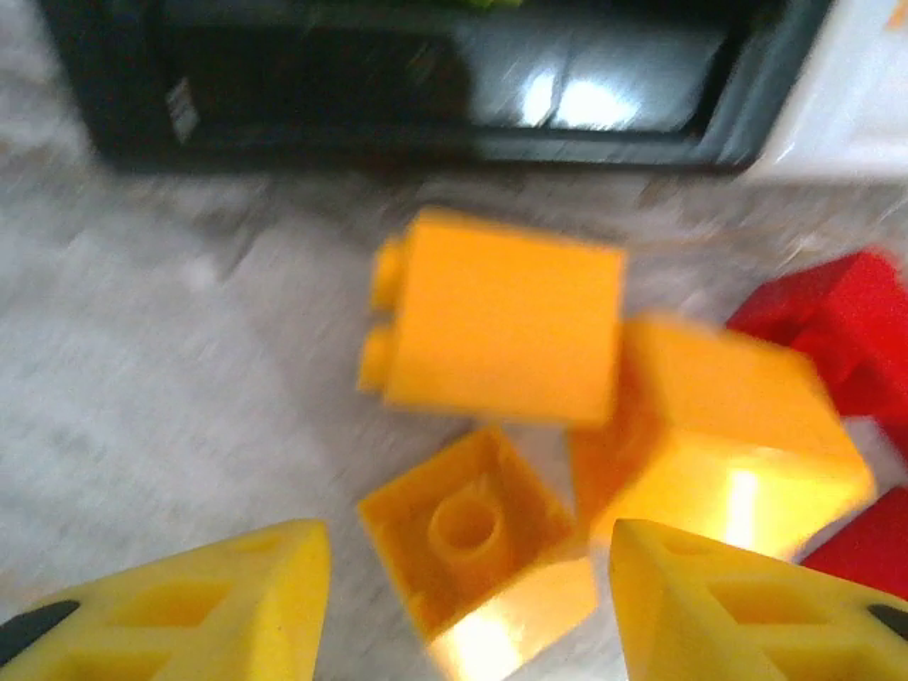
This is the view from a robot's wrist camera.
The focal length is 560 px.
Operator: If you stood facing the lens, would the yellow-orange lego at (727, 446) be on your right compared to the yellow-orange studded plastic brick at (484, 554)?
Robot: No.
Operator: Knock the yellow-orange lego at (727, 446) into the yellow-orange studded plastic brick at (484, 554): which way does the yellow-orange studded plastic brick at (484, 554) go on camera, right or left?
Robot: Left.
Operator: Scrolling through this picture from its upper end, which of the yellow-orange studded plastic brick at (484, 554) or the yellow-orange lego at (727, 446) do you come across first?
Robot: The yellow-orange lego.
